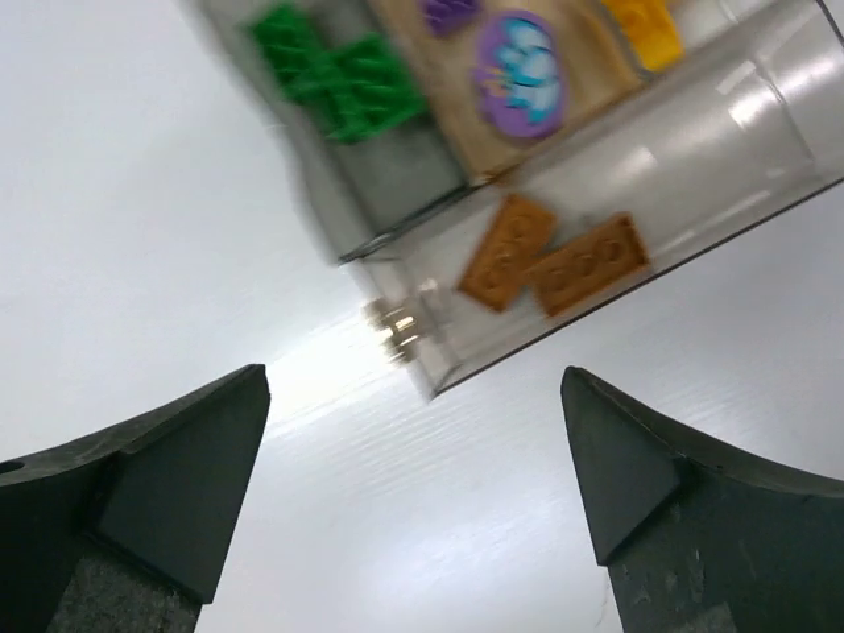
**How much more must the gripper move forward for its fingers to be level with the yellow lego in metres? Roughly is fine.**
About 0.17 m along the axis.

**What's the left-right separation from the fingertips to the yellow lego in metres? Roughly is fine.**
Approximately 0.10 m to the right.

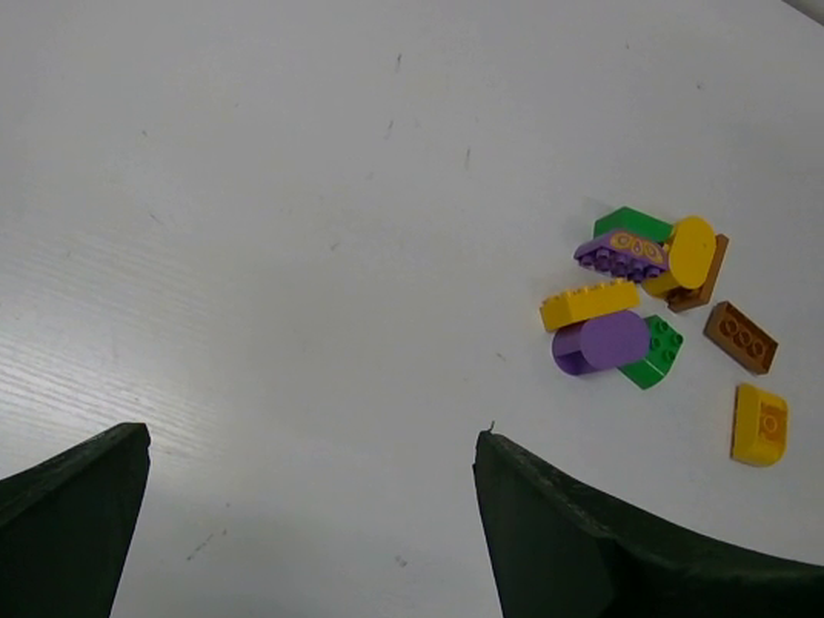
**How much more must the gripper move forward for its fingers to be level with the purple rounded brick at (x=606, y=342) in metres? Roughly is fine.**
About 0.21 m along the axis.

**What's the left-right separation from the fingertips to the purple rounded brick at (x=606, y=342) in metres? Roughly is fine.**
Approximately 0.20 m to the right.

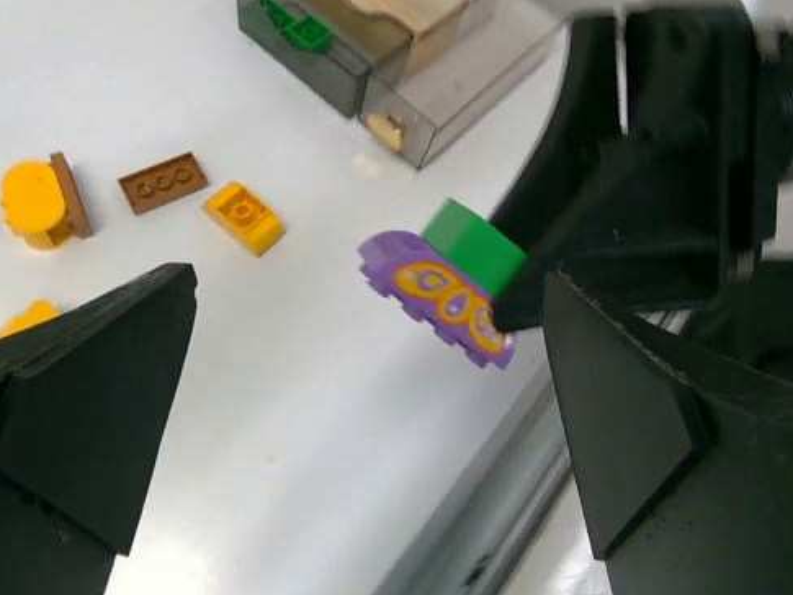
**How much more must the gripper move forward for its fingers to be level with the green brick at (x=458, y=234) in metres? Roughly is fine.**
About 0.06 m along the axis.

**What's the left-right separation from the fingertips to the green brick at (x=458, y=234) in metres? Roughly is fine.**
Approximately 0.03 m to the right.

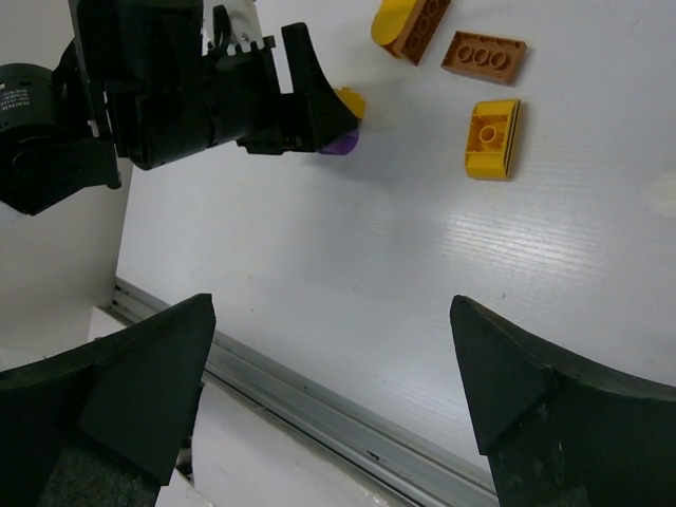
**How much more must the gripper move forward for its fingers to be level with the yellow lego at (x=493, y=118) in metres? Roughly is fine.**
About 0.20 m along the axis.

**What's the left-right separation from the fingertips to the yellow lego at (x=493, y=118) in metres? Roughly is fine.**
Approximately 0.12 m to the right.

